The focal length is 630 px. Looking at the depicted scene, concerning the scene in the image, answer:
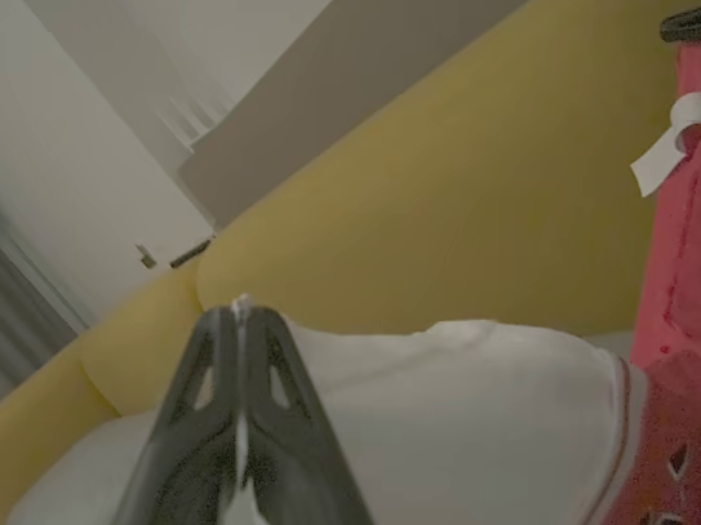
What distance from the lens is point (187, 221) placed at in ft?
6.001

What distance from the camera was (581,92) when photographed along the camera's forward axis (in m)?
0.694

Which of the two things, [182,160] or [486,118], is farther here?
[182,160]

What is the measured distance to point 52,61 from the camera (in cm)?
172.8

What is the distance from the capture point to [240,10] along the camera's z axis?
1.618 m

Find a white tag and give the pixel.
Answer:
(669, 145)

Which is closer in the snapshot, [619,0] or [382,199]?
[619,0]

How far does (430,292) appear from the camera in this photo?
0.964 meters

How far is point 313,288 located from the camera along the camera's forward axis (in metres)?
1.145

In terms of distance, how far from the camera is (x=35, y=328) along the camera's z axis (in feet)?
10.119

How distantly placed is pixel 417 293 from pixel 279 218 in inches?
12.40

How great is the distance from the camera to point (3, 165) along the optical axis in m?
2.388

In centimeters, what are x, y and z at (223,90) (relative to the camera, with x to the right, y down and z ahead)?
(-36.7, -50.1, 181.3)

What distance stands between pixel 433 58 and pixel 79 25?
113.0cm

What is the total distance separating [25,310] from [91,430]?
3.771 ft

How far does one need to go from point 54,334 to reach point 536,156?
300.6cm

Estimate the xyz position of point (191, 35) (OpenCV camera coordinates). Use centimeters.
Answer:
(-44.8, -64.7, 175.4)
